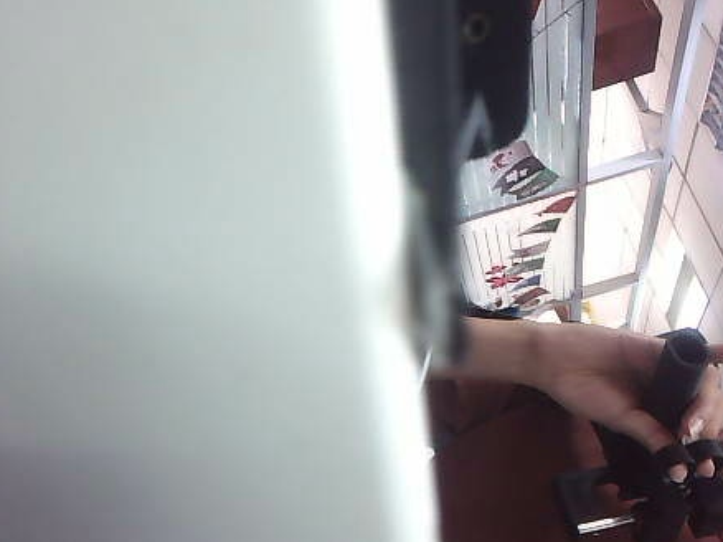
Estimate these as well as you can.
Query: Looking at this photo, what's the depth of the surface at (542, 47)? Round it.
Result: 89 inches.
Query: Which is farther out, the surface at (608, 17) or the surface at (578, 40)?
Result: The surface at (608, 17) is the farther one.
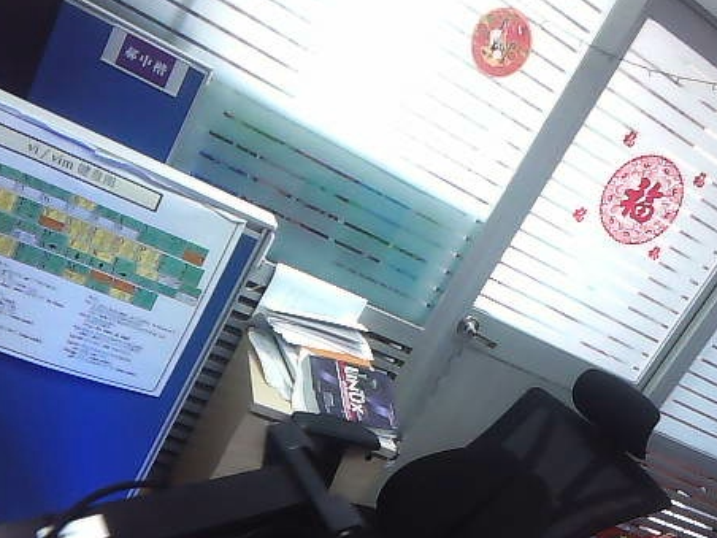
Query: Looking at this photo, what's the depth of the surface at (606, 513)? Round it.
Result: 54 inches.
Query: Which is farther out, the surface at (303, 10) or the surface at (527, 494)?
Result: The surface at (303, 10) is the farther one.
